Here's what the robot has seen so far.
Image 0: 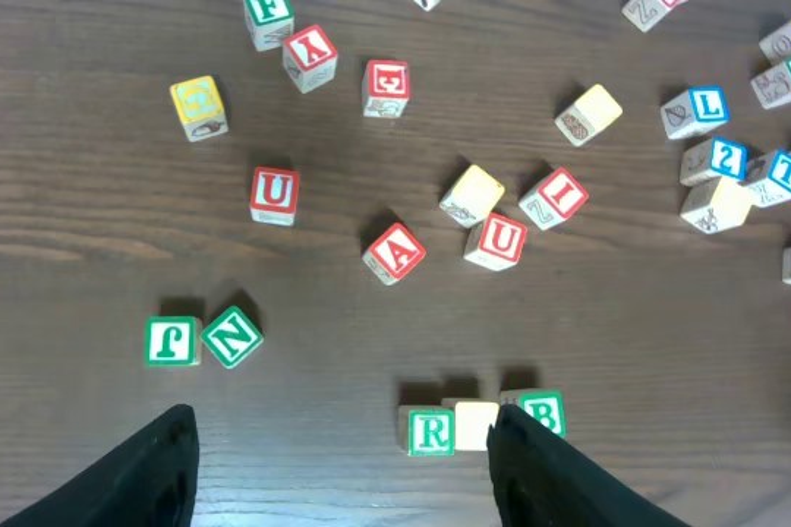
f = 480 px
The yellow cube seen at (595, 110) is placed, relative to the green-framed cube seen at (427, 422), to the right in this shot.
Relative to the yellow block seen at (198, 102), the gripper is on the right.
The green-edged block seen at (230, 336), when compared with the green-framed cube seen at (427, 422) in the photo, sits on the left.
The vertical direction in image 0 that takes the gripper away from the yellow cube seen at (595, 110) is down.
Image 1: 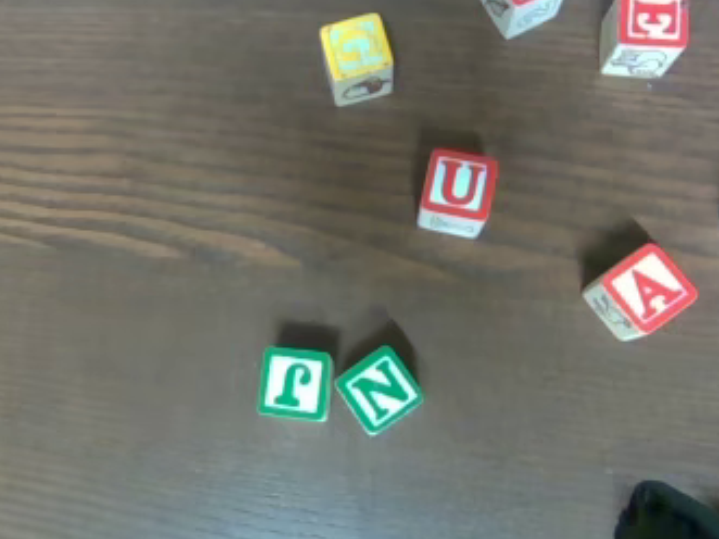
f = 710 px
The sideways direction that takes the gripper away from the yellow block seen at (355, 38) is left.
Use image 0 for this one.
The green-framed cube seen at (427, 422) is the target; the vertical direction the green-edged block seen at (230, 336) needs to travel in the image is down.
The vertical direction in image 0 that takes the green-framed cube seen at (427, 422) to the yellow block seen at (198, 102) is up.
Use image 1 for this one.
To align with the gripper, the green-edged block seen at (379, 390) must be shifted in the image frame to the left.
